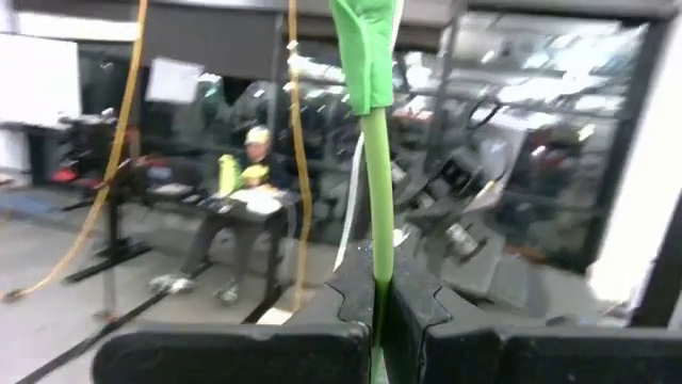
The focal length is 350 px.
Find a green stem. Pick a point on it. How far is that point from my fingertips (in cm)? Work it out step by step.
Where the fingertips would meet: pixel (376, 255), depth ~ 11.0 cm
Green stem: pixel (373, 122), depth ~ 7.5 cm
Forward = object depth - fingertip depth = 7.5 - 11.0 = -3.5 cm
Right of the fingertips ~ -0.4 cm
Down from the fingertips ~ -3.5 cm
Distance = sqrt(forward**2 + right**2 + down**2) = sqrt((-3.5)**2 + (-0.4)**2 + (-3.5)**2) = 5.0 cm
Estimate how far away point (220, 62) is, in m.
3.341
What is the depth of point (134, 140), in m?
2.071
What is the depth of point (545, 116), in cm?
317.6
